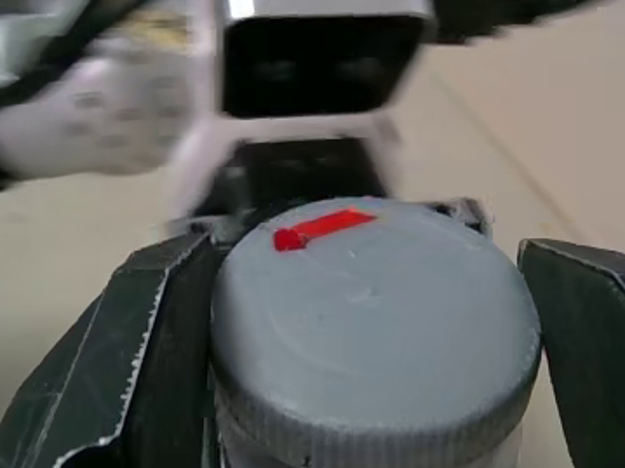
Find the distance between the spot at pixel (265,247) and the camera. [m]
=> 0.11 meters.
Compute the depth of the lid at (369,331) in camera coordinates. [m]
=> 0.09 meters.
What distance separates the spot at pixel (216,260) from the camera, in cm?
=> I'd estimate 10 centimeters.
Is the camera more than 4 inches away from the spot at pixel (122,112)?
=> yes
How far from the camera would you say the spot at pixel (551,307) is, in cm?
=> About 10 centimeters from the camera.
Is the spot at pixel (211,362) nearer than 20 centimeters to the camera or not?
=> yes
